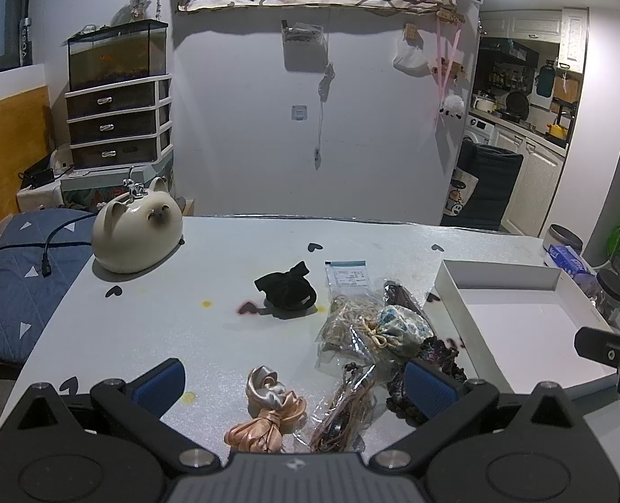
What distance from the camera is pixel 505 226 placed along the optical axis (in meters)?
2.37

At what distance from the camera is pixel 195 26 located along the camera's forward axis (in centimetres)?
91.6

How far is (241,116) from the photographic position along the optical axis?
1134 mm

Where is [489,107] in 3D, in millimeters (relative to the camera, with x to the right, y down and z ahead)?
(1653, -1362, 2537)

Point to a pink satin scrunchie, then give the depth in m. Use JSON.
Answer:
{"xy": [266, 409], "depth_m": 0.295}

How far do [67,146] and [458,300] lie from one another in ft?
4.12

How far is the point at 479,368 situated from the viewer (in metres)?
0.38

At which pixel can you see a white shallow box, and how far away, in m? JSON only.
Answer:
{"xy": [495, 273], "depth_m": 0.535}

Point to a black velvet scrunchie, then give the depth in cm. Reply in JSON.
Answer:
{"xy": [289, 288], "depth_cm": 44.5}

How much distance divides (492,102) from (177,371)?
3311 millimetres

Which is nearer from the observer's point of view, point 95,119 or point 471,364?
point 471,364

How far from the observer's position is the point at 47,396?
2.51 inches

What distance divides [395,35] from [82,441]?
1.30 metres

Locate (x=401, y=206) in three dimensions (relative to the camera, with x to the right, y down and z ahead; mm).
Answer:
(389, -196, 1375)

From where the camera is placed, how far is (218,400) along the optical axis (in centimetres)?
32.4

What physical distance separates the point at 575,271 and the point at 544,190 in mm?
1780

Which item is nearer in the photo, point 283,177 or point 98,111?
point 98,111

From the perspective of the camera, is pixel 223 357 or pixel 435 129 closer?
pixel 223 357

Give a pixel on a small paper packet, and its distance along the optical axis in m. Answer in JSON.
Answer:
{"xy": [349, 275], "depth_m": 0.528}

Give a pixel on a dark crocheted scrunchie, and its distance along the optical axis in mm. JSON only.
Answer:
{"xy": [440, 355], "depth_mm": 327}

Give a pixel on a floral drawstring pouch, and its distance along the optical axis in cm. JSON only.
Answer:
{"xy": [400, 326], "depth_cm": 35.3}

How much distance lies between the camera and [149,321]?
40.8 cm

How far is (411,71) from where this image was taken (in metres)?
1.07
